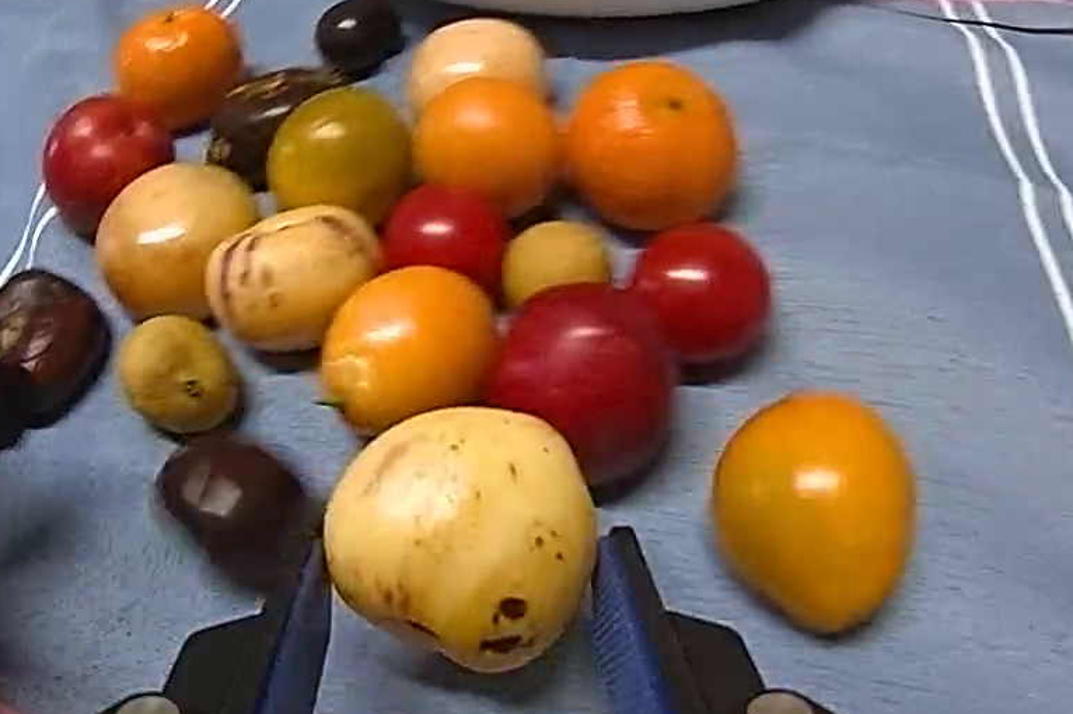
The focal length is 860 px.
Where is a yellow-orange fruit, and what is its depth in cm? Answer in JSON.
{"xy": [817, 508], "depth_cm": 13.4}
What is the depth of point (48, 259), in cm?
24.6
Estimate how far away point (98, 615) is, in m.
0.164
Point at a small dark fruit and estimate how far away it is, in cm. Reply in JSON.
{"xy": [229, 492], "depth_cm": 15.9}
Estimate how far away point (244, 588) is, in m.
0.165
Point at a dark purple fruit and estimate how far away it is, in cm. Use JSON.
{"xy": [39, 331], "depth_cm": 20.1}
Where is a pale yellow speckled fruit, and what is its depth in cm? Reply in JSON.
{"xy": [458, 528], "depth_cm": 10.4}
